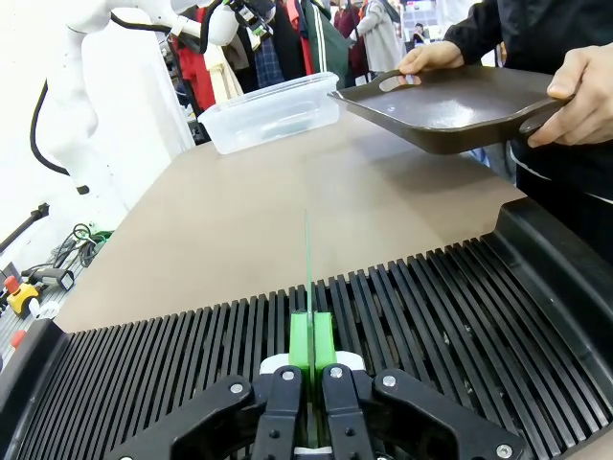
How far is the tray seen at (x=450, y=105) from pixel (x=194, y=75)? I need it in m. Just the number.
1.903
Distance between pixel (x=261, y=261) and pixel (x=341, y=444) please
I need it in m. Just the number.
0.279
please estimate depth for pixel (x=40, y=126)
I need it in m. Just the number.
0.975
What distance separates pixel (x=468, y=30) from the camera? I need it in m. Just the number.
0.507
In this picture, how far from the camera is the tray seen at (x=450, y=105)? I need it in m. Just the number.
0.405
